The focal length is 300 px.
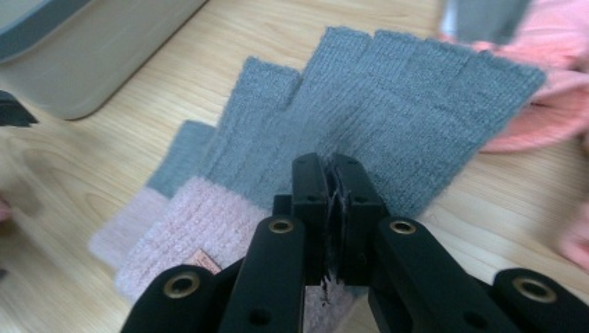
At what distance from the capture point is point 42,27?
0.207 meters

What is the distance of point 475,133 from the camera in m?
0.097

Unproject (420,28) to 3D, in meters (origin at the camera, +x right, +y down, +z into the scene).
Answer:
(0.116, -0.126, 0.275)

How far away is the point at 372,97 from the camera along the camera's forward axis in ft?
0.379

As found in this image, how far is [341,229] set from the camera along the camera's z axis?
0.274ft

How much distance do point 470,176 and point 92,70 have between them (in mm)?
304

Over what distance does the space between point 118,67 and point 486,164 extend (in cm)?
31.0

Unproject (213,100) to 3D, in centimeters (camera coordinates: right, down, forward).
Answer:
(-7.0, -5.7, 26.2)

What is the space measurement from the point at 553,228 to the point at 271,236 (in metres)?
0.193

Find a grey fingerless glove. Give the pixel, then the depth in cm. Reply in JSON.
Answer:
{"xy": [388, 118], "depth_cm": 11.1}

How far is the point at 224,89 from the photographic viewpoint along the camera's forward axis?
10.51 inches

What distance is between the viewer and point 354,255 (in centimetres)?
7.7

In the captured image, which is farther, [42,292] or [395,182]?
[42,292]

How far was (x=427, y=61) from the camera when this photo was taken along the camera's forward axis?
0.359 ft

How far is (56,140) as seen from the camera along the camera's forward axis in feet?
0.858

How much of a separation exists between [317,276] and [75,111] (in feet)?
0.908

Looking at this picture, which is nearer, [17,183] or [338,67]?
[338,67]

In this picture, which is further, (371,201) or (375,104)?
(375,104)
